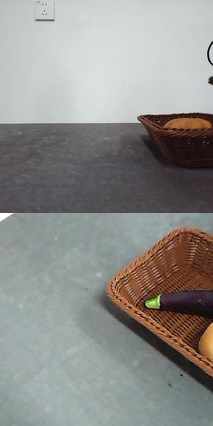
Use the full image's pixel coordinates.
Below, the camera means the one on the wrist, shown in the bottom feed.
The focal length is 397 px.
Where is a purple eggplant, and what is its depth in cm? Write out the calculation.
Location: (207, 302)
Opposite edges: (203, 290), (203, 316)
Size in pixels = 316 - 290 = 26 px
True size ~ 3.8 cm
Depth = focal length * true size / size in pixels = 397 * 3.8 / 26 = 58.0 cm
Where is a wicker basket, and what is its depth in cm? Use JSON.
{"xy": [128, 300], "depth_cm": 65.1}
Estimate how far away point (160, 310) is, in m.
0.638
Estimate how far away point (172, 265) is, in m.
0.678
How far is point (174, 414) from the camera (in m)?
0.564
